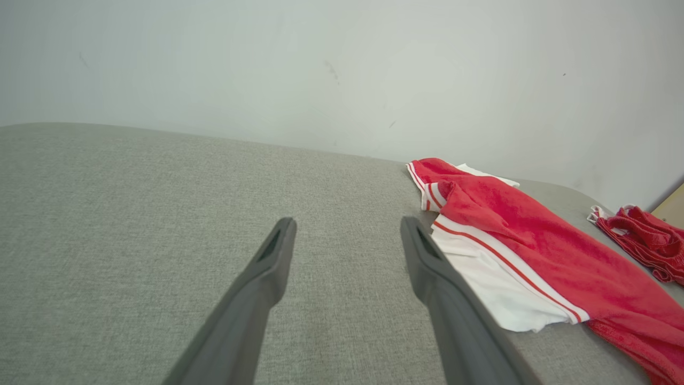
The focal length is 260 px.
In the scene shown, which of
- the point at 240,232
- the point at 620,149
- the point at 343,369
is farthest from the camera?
the point at 620,149

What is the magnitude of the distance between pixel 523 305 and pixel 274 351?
0.18 m

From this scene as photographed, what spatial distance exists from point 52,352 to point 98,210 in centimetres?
10.9

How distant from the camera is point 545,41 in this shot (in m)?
0.54

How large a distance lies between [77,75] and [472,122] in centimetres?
79.4

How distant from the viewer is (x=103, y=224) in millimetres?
189

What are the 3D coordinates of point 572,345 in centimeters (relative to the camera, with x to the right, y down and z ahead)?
(18.5, 12.7, 19.9)

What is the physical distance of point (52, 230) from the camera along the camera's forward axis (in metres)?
0.18

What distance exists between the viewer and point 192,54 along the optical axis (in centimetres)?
44.8

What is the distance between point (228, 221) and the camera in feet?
0.71

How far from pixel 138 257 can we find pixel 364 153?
506mm

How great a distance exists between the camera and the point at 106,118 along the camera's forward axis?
48.3cm

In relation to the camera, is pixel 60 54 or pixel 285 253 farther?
pixel 60 54

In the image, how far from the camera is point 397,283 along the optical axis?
20.4cm

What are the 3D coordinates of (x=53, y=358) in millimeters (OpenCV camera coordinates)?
(-143, 86, 121)

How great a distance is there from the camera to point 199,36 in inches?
17.09

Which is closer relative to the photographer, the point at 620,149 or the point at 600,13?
the point at 600,13

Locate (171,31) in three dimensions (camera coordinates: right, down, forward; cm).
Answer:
(-27.6, -25.5, 42.4)

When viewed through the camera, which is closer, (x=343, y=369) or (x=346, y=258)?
(x=343, y=369)

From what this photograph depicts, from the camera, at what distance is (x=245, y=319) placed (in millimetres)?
62

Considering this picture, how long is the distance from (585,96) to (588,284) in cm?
66.6

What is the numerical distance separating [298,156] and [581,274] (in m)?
0.32

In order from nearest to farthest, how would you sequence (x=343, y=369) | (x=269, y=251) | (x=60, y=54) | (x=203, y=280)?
(x=269, y=251)
(x=343, y=369)
(x=203, y=280)
(x=60, y=54)
